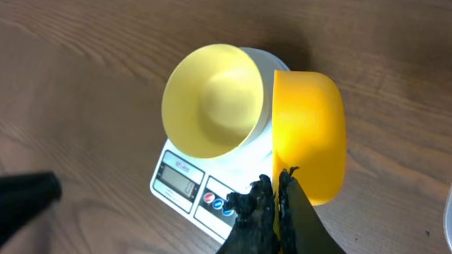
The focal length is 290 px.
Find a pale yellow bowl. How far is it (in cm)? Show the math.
Location: (212, 94)
Edge pixels: (212, 45), (212, 157)
Size in the image = 157 − 45 = 112 px
Real size ≈ 11.7 cm
Distance = focal length × real size / size in the image = 290 × 11.7 / 112 = 30.3 cm
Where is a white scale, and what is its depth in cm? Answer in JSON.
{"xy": [193, 182], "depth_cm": 34.5}
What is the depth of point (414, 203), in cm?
27.6
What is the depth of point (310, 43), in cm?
35.6
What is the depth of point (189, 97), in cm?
33.1
